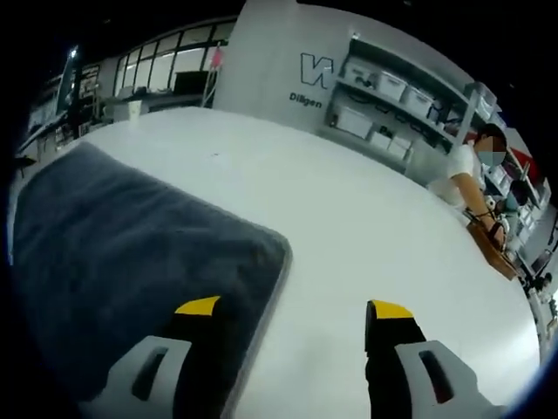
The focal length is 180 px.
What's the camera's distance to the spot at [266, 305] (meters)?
0.14 meters

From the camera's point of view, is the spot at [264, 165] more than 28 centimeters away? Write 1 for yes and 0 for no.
1

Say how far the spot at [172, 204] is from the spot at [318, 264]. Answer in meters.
0.19 meters

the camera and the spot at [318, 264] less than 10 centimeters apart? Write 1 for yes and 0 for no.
0

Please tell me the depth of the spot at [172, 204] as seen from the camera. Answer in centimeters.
19 centimeters

